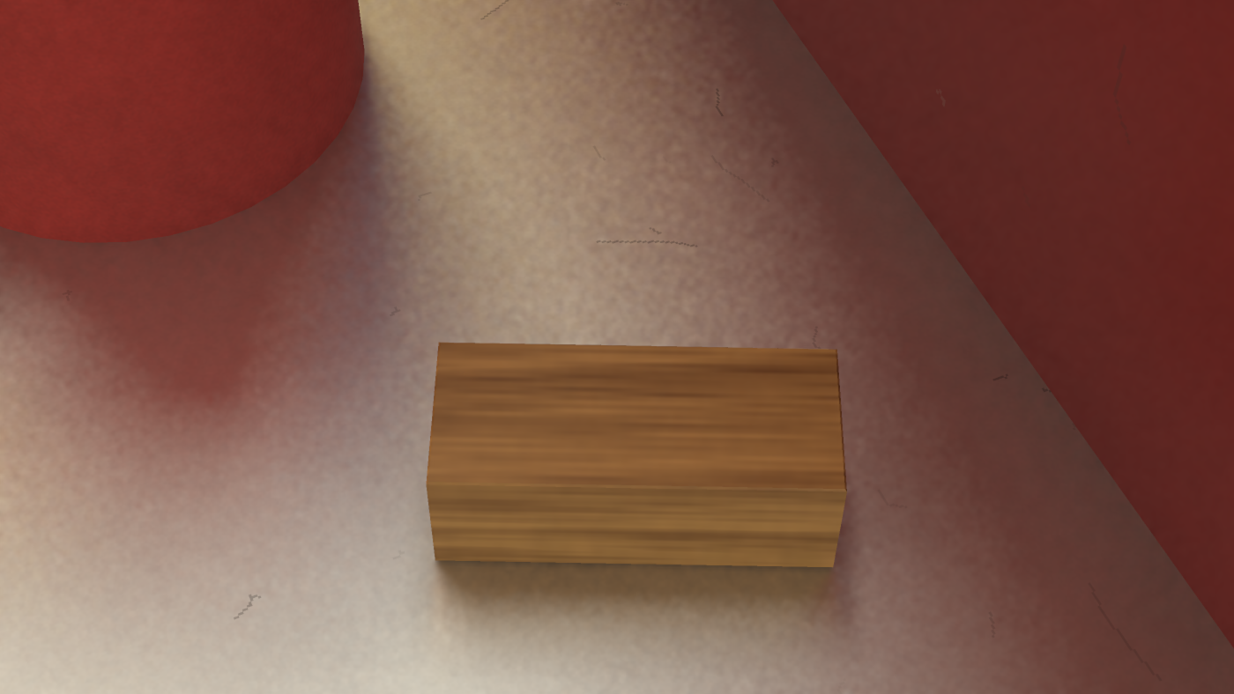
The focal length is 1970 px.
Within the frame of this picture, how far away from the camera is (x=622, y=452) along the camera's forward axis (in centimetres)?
28.8

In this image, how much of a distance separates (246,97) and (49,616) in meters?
0.091

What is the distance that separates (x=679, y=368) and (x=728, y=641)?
1.63 inches

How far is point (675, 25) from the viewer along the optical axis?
1.227ft

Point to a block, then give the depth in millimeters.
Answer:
[636, 454], 287 millimeters

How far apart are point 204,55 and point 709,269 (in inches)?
3.59

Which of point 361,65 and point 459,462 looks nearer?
point 459,462

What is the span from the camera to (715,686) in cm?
28.9

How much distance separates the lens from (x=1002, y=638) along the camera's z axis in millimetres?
294

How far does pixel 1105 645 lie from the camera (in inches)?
11.55

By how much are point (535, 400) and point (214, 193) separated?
0.080 meters

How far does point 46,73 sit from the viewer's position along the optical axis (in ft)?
1.009

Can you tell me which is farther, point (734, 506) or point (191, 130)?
point (191, 130)

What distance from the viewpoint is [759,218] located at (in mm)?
344

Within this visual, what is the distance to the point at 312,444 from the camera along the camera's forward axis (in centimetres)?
31.4

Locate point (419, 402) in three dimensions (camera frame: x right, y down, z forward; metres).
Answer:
(-0.032, 0.009, 0.319)

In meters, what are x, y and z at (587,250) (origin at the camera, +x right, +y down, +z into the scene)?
(-0.005, -0.017, 0.340)

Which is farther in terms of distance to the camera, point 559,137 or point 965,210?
point 559,137
